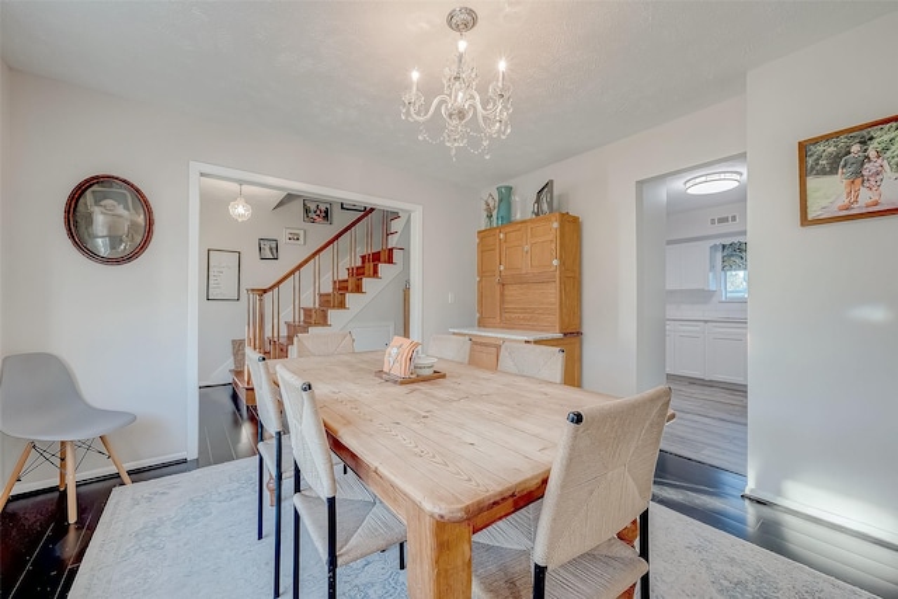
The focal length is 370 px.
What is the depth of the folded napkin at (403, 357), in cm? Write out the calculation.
Endpoints: (405, 337), (395, 377)
Actual size ≈ 21.3 cm
Apparent size = sqrt((405 - 395)^2 + (377 - 337)^2) = 41 px
Distance = focal length * actual size / apparent size = 370 * 21.3 / 41 = 192.2 cm
